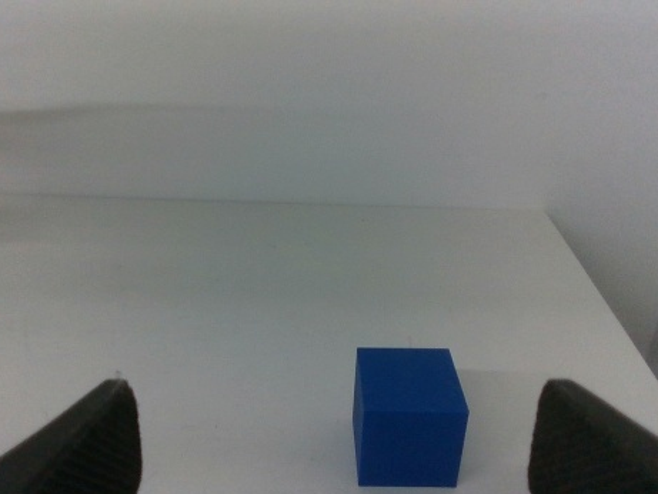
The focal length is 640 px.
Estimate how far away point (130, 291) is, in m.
0.49
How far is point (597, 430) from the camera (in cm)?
9.6
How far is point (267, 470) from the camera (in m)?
0.34
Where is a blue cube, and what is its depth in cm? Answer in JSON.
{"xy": [408, 394], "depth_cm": 31.2}
